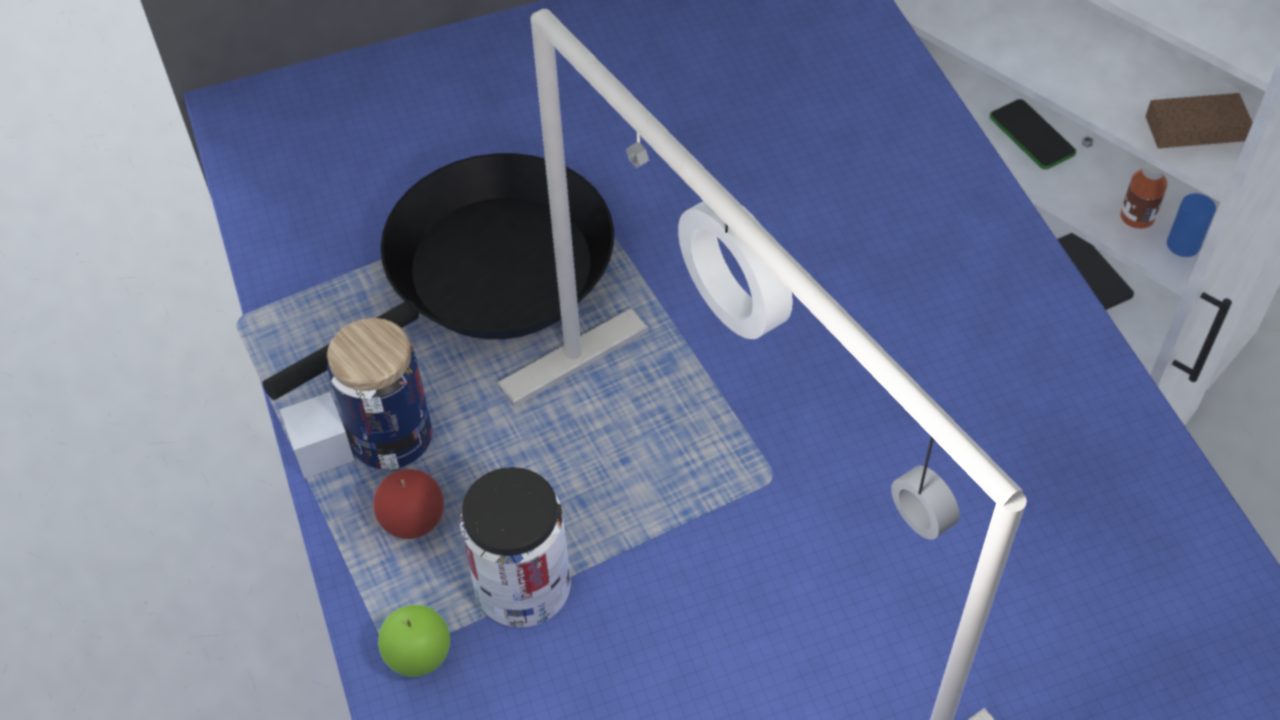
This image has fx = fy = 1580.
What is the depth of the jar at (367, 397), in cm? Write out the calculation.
Actual size ≈ 7.6 cm
Edges: (339, 406), (420, 381)
Apparent size = √((420 − 339)² + (406 − 381)²) = 85 px
Distance = focal length × actual size ÷ apparent size = 1580 × 7.6 ÷ 85 = 141.3 cm
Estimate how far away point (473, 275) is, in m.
1.647
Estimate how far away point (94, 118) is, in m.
2.930
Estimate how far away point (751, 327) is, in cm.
117.0
